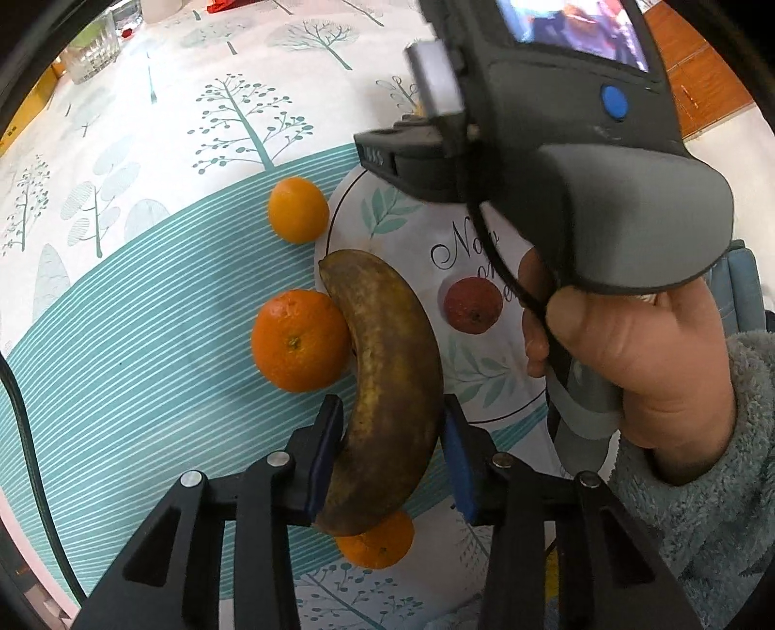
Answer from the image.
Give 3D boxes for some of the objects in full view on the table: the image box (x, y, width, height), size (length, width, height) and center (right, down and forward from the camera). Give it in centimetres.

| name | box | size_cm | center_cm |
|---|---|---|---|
| orange fruit | [268, 177, 61, 67] | [3.3, 3.0, 2.7] | [-4.7, -5.1, 14.7] |

